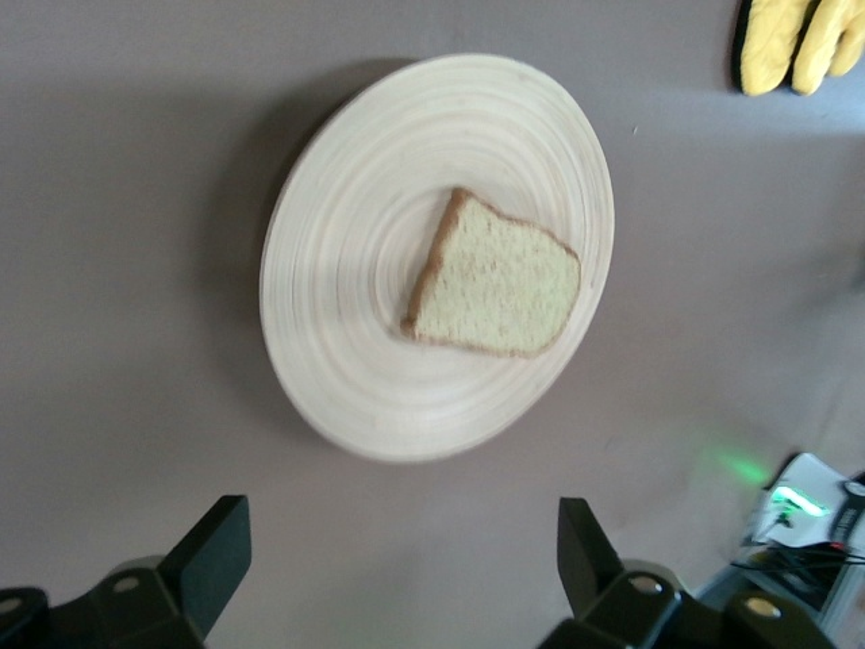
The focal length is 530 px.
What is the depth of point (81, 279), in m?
0.296
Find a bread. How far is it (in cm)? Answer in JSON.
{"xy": [496, 287], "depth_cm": 41.9}
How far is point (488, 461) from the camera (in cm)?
55.3
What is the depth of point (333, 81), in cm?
33.4
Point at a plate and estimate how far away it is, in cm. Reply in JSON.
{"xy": [481, 122], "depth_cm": 36.5}
